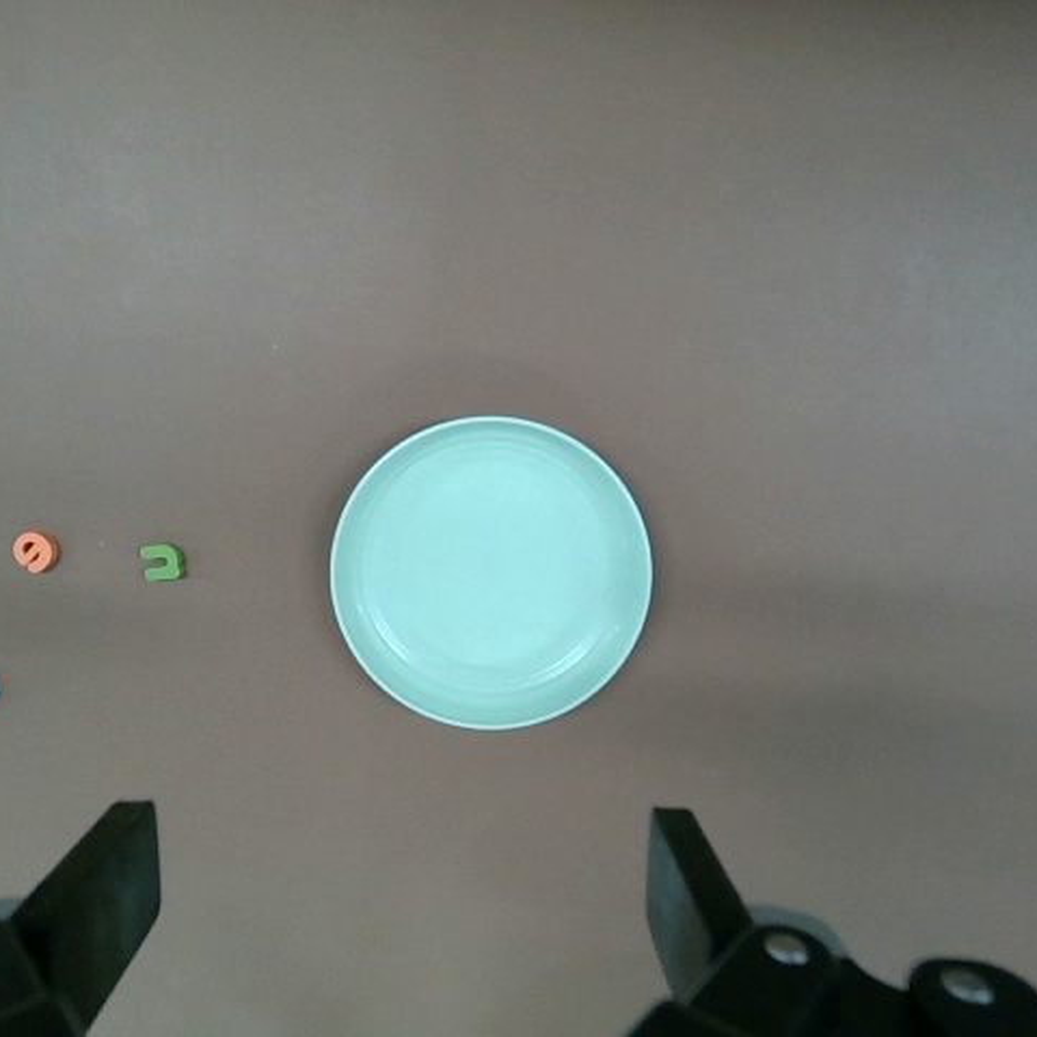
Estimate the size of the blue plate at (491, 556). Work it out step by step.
Real size ~ 19.8 cm
Opposite edges: (331, 573), (651, 573)
Size in the image = 651 - 331 = 320 px
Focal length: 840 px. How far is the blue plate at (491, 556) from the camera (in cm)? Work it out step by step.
Depth = focal length * real size / size in the image = 840 * 19.8 / 320 = 52.0 cm
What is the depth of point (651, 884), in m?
0.14
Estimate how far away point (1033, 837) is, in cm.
55.5
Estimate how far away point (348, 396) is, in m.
0.52
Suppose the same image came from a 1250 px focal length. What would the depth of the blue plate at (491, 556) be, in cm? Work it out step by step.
Depth = focal length * real size / size in the image = 1250 * 19.8 / 320 = 77.3 cm
